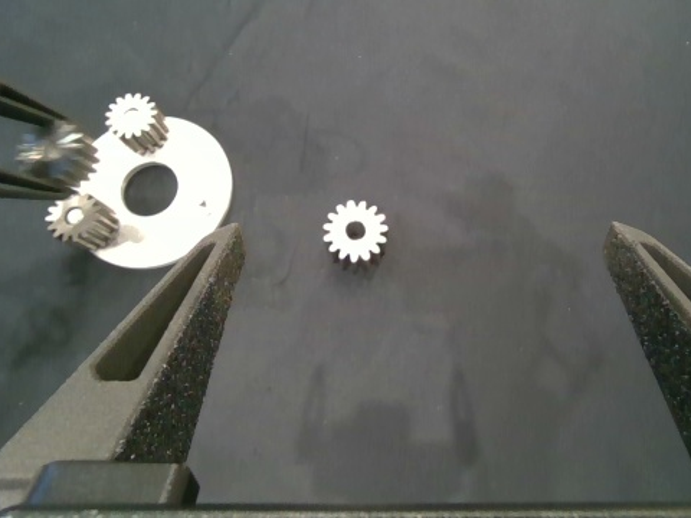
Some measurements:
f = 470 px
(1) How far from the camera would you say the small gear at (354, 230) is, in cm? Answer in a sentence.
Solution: Seen from the camera, the small gear at (354, 230) lies at a depth of 37.3 cm.
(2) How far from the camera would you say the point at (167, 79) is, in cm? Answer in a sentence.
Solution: Seen from the camera, the point at (167, 79) lies at a depth of 44.6 cm.
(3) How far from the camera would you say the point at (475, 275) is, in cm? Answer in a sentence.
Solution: Seen from the camera, the point at (475, 275) lies at a depth of 37.6 cm.
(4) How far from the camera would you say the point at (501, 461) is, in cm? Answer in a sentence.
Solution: Seen from the camera, the point at (501, 461) lies at a depth of 33.8 cm.
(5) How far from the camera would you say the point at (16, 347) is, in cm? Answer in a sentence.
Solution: Seen from the camera, the point at (16, 347) lies at a depth of 38.8 cm.
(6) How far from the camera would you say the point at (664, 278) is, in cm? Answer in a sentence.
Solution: Seen from the camera, the point at (664, 278) lies at a depth of 9.4 cm.
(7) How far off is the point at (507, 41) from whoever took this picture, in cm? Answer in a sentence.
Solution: Measured from the camera, the point at (507, 41) is 43.5 cm away.
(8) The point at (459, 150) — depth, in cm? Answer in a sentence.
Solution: Measured from the camera, the point at (459, 150) is 40.8 cm away.
